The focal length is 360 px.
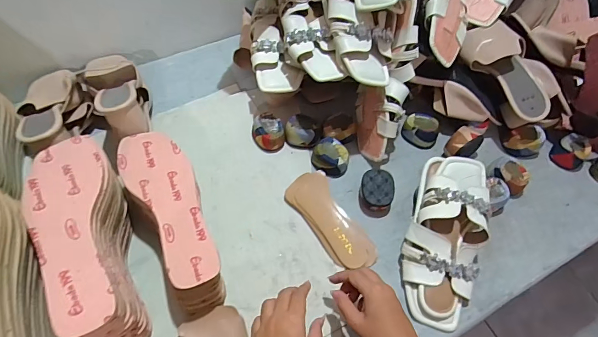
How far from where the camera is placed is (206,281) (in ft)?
1.380

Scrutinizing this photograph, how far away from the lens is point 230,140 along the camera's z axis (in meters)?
0.625

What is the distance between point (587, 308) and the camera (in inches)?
48.43

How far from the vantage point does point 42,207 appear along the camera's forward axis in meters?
0.396

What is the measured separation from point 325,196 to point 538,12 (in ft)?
1.721

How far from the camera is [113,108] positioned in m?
0.511

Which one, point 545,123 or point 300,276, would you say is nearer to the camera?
point 300,276

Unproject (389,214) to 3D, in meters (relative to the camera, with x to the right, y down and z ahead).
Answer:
(0.144, 0.074, 0.575)

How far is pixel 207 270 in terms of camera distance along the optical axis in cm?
42.5

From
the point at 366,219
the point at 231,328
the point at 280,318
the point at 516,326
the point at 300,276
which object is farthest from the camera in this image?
the point at 516,326

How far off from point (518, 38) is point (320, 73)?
328 millimetres

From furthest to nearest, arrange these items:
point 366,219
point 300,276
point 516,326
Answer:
point 516,326
point 366,219
point 300,276

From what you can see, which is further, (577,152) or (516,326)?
(516,326)

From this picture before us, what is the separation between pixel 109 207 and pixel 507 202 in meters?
0.583

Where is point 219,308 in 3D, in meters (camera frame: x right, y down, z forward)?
(-0.103, 0.182, 0.471)

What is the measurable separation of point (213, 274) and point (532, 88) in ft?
1.835

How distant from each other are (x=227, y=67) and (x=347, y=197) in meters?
0.355

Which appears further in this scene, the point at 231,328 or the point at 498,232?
the point at 498,232

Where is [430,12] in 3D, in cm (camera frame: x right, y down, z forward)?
(20.0, -23.5, 54.9)

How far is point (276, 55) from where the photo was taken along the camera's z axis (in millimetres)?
583

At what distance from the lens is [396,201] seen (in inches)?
23.27

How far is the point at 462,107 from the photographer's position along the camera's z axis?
0.616 metres

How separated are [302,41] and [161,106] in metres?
0.289
